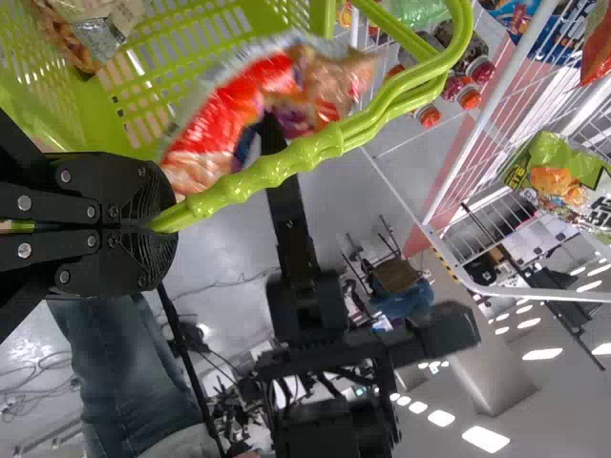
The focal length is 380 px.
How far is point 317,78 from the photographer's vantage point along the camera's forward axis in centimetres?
22.8

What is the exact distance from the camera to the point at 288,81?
8.94 inches

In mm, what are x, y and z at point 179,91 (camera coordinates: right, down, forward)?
(-125, -134, 373)

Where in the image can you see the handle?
[315,148]

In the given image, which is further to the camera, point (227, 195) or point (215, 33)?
point (215, 33)

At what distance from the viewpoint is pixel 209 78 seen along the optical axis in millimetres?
217

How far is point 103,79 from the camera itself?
1.168ft

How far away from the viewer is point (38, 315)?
1915mm

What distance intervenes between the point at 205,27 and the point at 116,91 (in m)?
0.111

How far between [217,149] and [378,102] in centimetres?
10.0

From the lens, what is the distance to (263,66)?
0.725 feet

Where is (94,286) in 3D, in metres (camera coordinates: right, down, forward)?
(-0.071, 0.021, 0.125)

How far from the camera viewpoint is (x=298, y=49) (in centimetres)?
22.6

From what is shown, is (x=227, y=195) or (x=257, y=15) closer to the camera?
(x=227, y=195)

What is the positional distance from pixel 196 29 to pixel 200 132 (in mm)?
221

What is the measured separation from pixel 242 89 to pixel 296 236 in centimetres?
10.9

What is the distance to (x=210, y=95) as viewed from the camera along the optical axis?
0.216m
